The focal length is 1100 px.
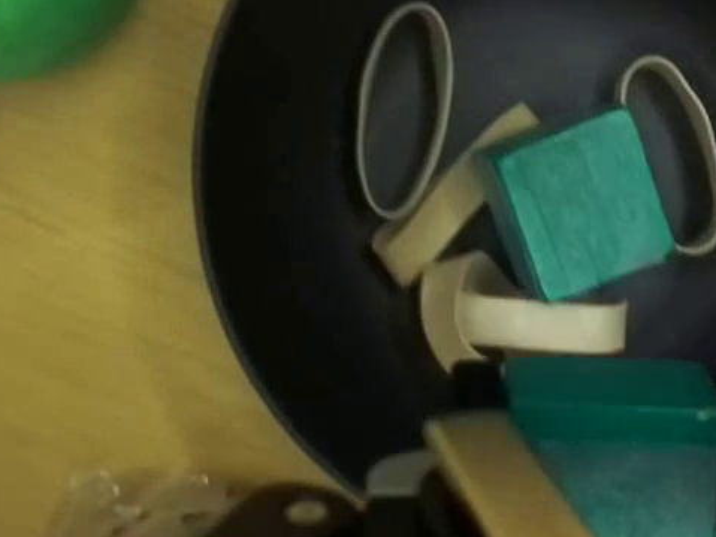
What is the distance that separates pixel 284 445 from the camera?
302 millimetres

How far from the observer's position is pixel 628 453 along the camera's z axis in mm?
151

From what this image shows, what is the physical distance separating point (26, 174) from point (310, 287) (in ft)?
0.28

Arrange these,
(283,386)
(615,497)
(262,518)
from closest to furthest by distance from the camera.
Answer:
(262,518) < (615,497) < (283,386)

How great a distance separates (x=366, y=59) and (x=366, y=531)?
18.7 centimetres

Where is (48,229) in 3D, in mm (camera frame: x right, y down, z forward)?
(-83, -10, 299)

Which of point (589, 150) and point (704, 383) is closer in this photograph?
point (704, 383)

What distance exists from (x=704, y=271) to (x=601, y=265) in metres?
0.04

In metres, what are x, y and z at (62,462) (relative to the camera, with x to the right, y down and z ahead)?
(-0.080, 0.053, 0.301)

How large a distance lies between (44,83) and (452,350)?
0.426 ft

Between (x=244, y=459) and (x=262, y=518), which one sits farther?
(x=244, y=459)

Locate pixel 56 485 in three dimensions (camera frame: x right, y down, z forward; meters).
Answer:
(-0.081, 0.059, 0.301)

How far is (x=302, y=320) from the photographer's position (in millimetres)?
268

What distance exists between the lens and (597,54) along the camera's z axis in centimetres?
29.7

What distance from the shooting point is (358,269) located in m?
0.29

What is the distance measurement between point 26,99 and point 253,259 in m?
0.09

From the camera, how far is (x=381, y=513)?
12.6 centimetres

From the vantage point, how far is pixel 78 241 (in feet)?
0.98

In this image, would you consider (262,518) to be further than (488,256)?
No

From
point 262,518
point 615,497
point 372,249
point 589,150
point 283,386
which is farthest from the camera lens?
point 372,249

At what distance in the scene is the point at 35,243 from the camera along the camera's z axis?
299 mm

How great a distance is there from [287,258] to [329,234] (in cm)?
2.1

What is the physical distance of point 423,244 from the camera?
0.29 m
